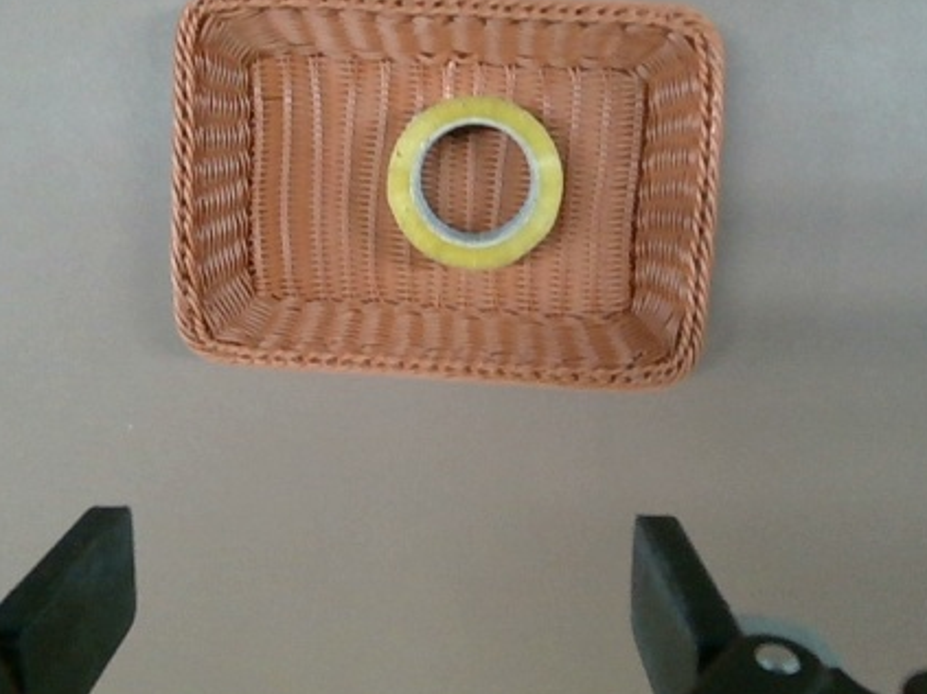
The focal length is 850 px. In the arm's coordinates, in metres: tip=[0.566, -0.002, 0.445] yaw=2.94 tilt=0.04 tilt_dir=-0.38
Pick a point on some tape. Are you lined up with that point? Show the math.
Tape: pixel (459, 248)
Going straight down, the gripper lands at: (448, 278)
Offset right in the picture ≈ 0.009 m
Offset up in the picture ≈ 0.024 m
Picture right, in the arm's axes = (cos(yaw), sin(yaw)) = (cos(2.94), sin(2.94)) = (-0.980, 0.200)
Picture up, in the arm's axes = (-sin(yaw), cos(yaw)) = (-0.200, -0.980)
Move = offset right · picture right + offset up · picture up = 0.009 · (-0.980, 0.200) + 0.024 · (-0.200, -0.980) = (-0.014, -0.022) m
New position = tip + move = (0.566, -0.002) + (-0.014, -0.022) = (0.552, -0.024) m
Length of the move = √((-0.014)² + (-0.022)²) = 0.026 m
Lined up (within 0.02 m)? 0.026 ≥ 0.02, so no
